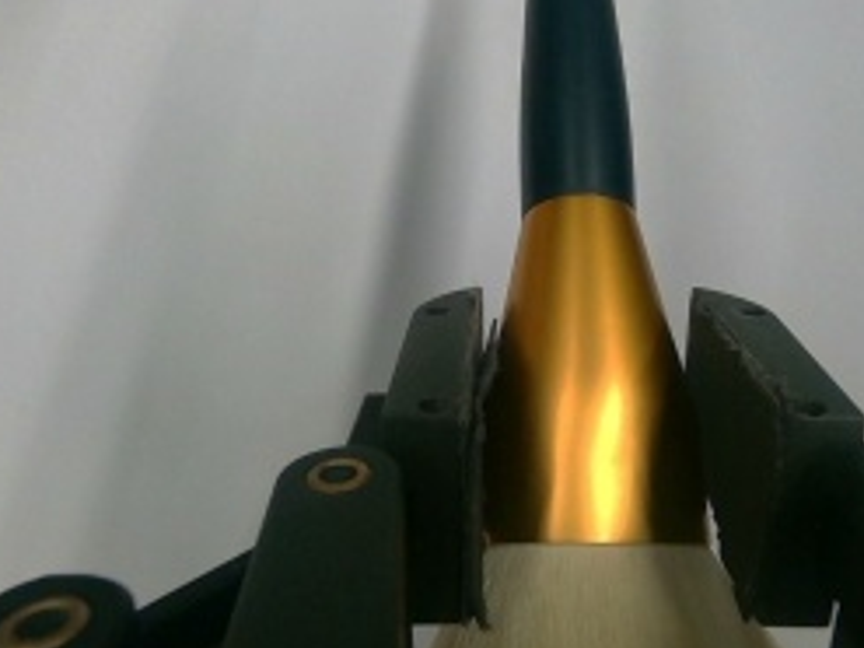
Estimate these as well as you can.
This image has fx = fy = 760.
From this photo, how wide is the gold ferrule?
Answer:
Approximately 20 mm
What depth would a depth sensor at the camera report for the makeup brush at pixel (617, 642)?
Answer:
Approximately 65 mm
